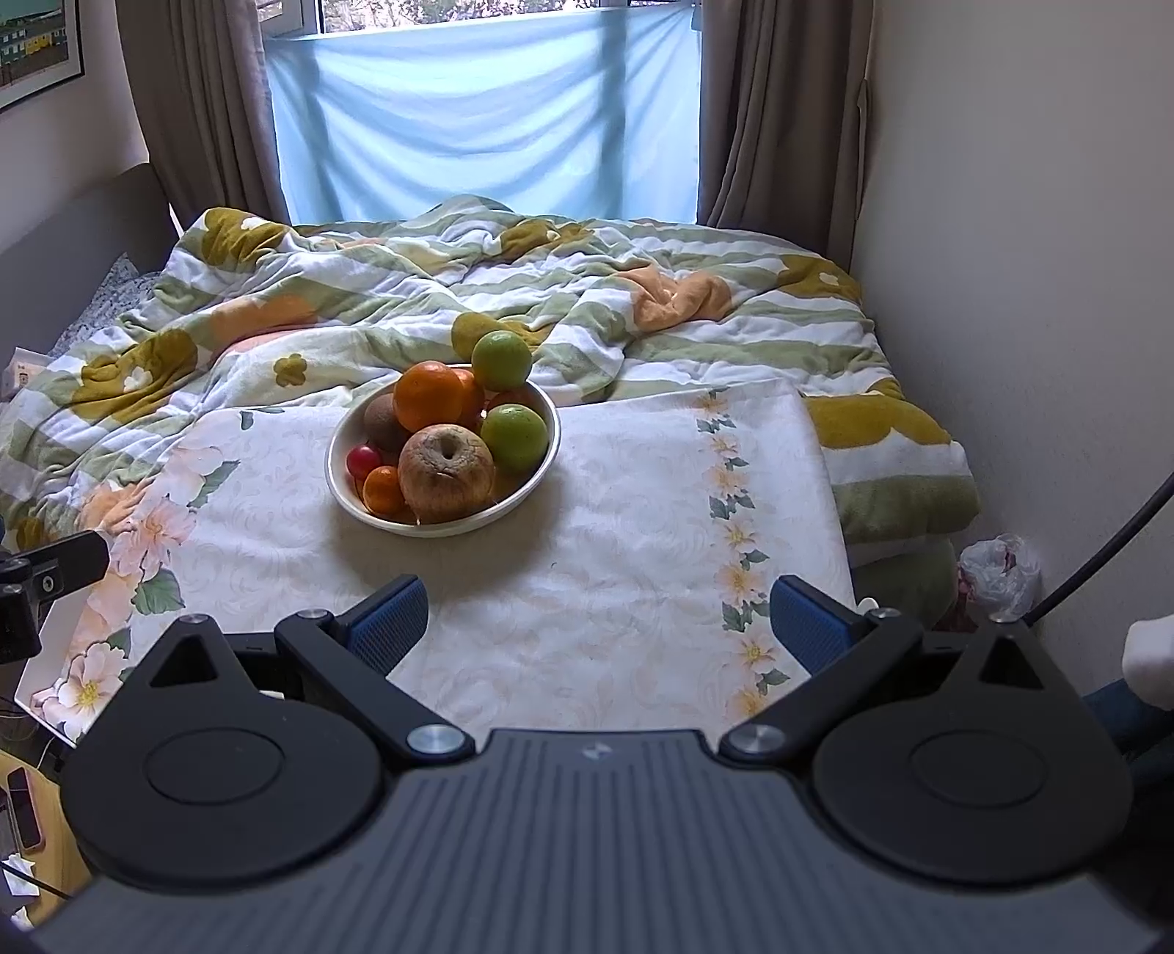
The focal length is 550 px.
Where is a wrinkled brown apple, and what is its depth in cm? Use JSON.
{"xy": [445, 472], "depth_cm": 36.1}
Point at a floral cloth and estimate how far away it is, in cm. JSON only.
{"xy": [660, 514], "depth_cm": 41.3}
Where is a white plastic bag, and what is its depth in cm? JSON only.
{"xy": [1001, 565], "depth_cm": 64.1}
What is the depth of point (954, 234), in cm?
80.1
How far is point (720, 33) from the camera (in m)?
1.02
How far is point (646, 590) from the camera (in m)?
0.36
